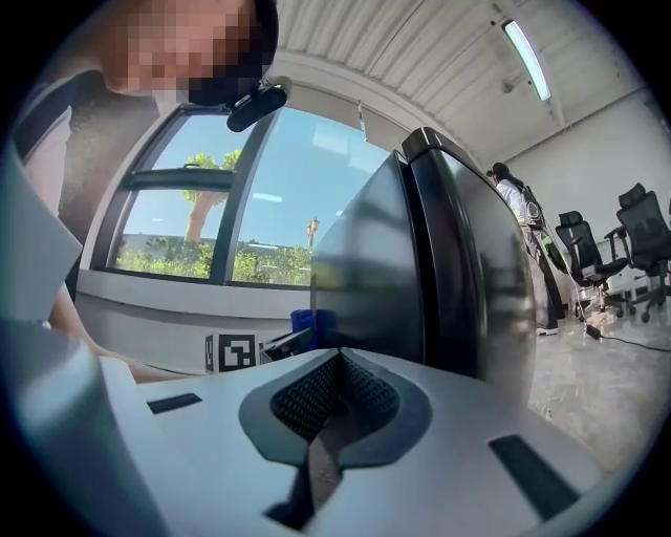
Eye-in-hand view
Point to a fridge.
<441, 262>
